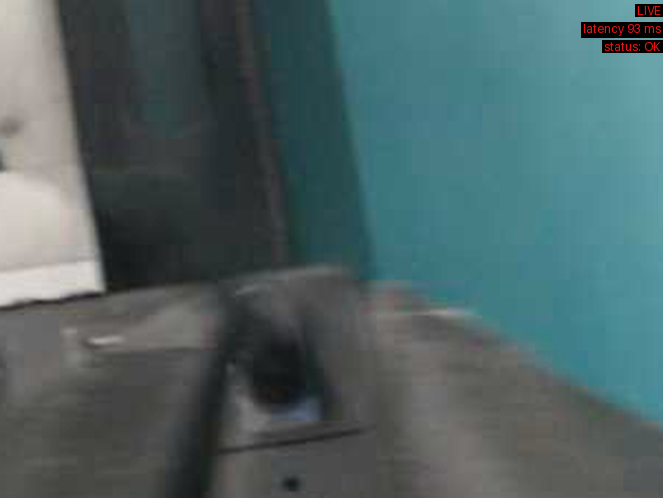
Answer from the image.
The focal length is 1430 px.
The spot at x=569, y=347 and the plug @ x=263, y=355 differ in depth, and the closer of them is the plug @ x=263, y=355.
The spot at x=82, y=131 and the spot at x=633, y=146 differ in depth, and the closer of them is the spot at x=82, y=131.
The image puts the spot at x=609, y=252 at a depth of 10 inches.
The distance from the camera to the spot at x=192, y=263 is 9 inches.
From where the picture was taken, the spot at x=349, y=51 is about 10 inches away.
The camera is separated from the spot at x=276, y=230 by 9 inches.
